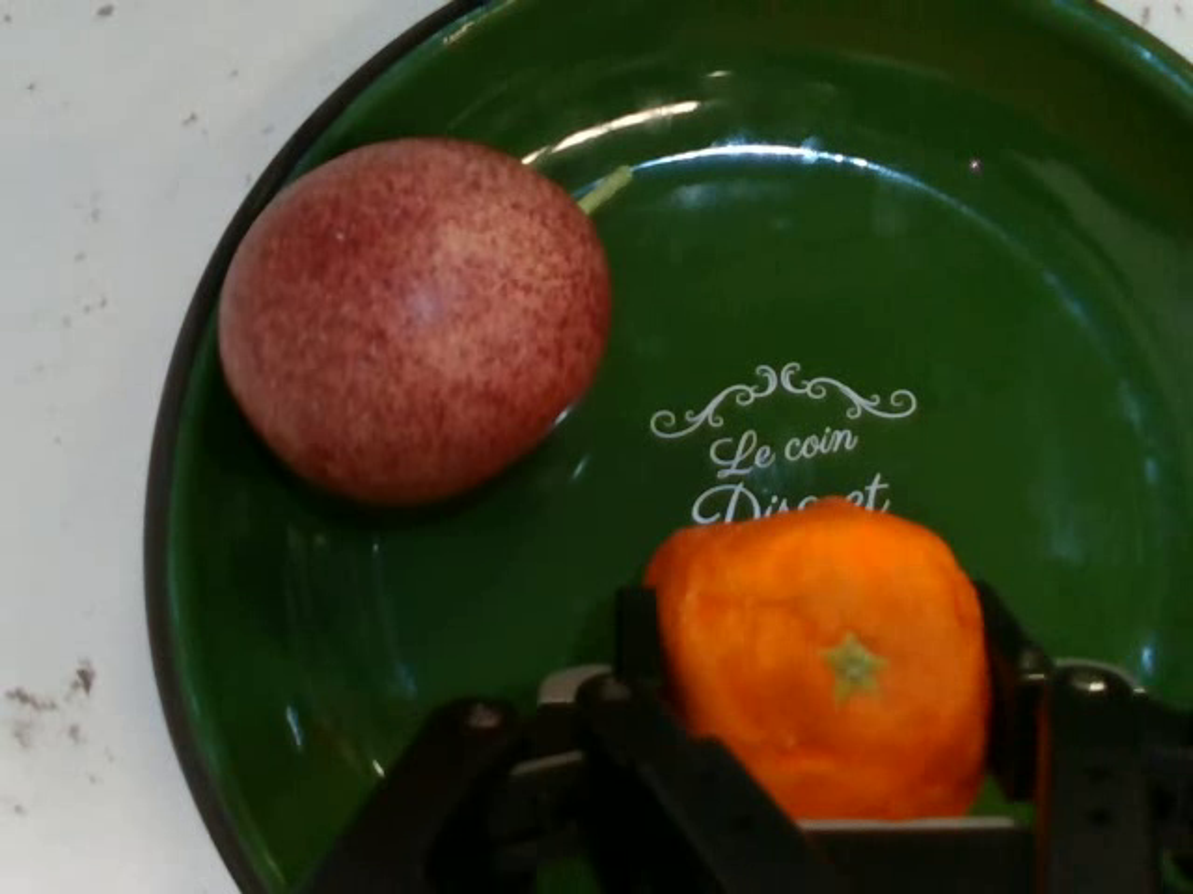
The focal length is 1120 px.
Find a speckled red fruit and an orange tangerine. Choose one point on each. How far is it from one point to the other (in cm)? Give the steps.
Speckled red fruit: at (416, 315), depth ≈ 17.2 cm
Orange tangerine: at (822, 654), depth ≈ 15.7 cm
Gap in the image plane ≈ 7.7 cm
Depth gap = 17.2 - 15.7 = 1.5 cm
Total distance = √(gap in the image plane² + depth gap²) = √(7.7² + 1.5²) = 7.8 cm
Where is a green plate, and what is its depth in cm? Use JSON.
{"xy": [1046, 282], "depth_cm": 23.6}
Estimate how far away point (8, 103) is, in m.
0.24
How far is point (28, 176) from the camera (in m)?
0.24
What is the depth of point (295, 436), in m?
0.18
